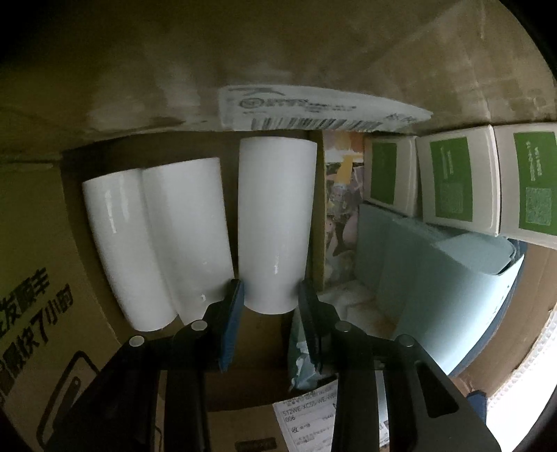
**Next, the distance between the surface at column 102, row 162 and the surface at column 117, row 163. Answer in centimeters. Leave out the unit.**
1.5

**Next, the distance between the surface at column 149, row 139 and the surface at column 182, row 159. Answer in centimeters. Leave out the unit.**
3.0

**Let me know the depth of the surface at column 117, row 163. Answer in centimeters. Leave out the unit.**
12.0

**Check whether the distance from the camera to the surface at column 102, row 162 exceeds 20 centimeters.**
no

